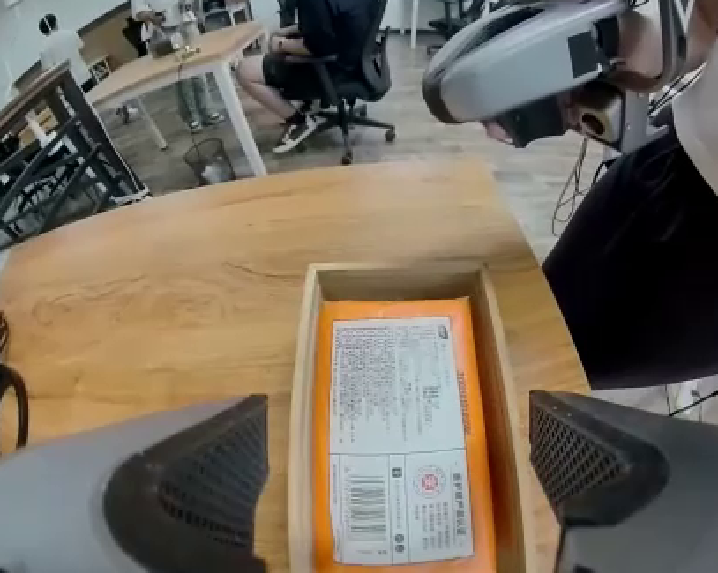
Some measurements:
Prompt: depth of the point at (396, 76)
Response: 222.2 centimetres, roughly.

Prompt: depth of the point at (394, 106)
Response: 190.2 centimetres, roughly.

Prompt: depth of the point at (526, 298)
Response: 23.2 centimetres, roughly.

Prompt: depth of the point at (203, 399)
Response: 21.7 centimetres, roughly.

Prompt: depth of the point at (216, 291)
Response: 26.5 centimetres, roughly.

